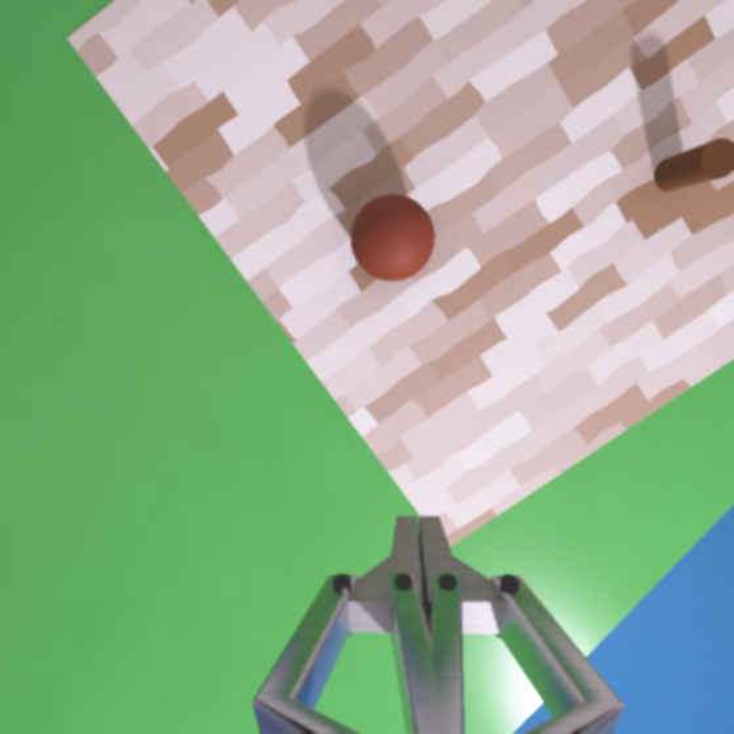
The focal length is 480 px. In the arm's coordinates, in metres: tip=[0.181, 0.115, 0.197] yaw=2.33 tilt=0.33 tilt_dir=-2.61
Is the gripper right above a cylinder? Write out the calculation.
Cylinder: at (696, 165)
Where the gripper would land: (381, 408)
Offset right in the picture: about 0.152 m
Offset up in the picture: about 0.126 m
Picture right, in the arm's axes = (cos(yaw), sin(yaw)) = (cos(2.33), sin(2.33)) = (-0.688, 0.725)
Picture up, in the arm's axes = (-sin(yaw), cos(yaw)) = (-0.725, -0.688)
Move = offset right * picture right + offset up * picture up = 0.152 * (-0.688, 0.725) + 0.126 * (-0.725, -0.688) = (-0.196, 0.024) m
Goal = tip + move = (0.181, 0.115) + (-0.196, 0.024) = (-0.015, 0.139) m
Length of the move = sqrt((-0.196)^2 + 0.024^2) = 0.197 m
Lined up (within 0.02 m)? 0.197 >= 0.02, so no
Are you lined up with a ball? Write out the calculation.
Ball: at (392, 237)
Where the gripper would land: (381, 408)
Offset right in the picture: about 0.003 m
Offset up in the picture: about 0.093 m
Picture right, in the arm's axes = (cos(yaw), sin(yaw)) = (cos(2.33), sin(2.33)) = (-0.688, 0.725)
Picture up, in the arm's axes = (-sin(yaw), cos(yaw)) = (-0.725, -0.688)
Move = offset right * picture right + offset up * picture up = 0.003 * (-0.688, 0.725) + 0.093 * (-0.725, -0.688) = (-0.069, -0.062) m
Goal = tip + move = (0.181, 0.115) + (-0.069, -0.062) = (0.112, 0.053) m
Length of the move = sqrt((-0.069)^2 + (-0.062)^2) = 0.093 m
Lined up (within 0.02 m)? 0.093 >= 0.02, so no
